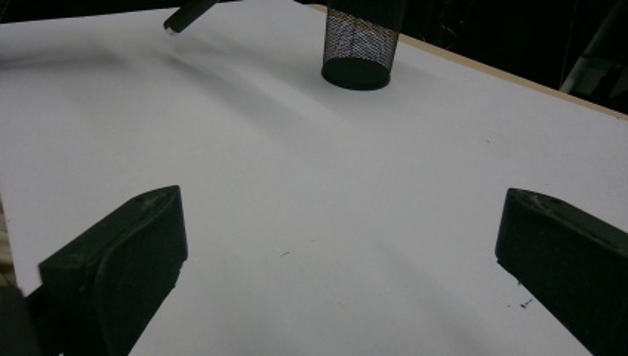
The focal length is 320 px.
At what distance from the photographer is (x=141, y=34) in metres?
0.451

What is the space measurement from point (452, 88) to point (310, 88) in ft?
0.558

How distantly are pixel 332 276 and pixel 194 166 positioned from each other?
0.135 meters

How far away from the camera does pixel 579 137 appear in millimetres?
311

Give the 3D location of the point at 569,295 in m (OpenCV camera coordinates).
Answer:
(0.055, 0.026, 0.069)

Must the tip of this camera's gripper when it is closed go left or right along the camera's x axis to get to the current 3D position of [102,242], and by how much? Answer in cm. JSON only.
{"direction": "left", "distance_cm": 4.7}

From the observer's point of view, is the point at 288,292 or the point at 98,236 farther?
the point at 288,292

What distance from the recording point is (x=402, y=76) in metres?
0.397

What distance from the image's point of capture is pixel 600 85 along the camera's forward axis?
4.348 ft

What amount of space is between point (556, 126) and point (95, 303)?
0.399 m

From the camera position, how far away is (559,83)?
1.604 m

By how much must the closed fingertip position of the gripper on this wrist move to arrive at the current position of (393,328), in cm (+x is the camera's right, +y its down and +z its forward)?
(3.1, 6.9, 4.8)

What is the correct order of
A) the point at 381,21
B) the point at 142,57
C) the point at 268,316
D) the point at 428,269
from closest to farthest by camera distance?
the point at 268,316 → the point at 428,269 → the point at 381,21 → the point at 142,57

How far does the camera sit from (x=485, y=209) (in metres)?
0.229

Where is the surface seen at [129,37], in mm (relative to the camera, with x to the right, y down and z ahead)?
(-252, -192, 439)

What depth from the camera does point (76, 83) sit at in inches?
13.09

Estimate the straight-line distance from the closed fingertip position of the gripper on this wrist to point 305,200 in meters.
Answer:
0.114

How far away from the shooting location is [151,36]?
448mm

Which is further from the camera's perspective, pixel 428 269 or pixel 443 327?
pixel 428 269

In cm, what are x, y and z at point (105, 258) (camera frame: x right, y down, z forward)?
(-3.6, 1.4, 5.6)

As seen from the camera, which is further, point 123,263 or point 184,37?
point 184,37

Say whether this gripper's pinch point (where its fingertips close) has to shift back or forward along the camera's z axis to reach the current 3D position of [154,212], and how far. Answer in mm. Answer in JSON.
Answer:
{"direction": "back", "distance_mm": 41}

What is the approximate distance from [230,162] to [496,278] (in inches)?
7.74

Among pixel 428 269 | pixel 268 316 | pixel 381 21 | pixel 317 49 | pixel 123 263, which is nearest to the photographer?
pixel 123 263

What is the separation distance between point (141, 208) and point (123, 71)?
361 millimetres

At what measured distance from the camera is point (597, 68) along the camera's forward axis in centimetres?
130.7
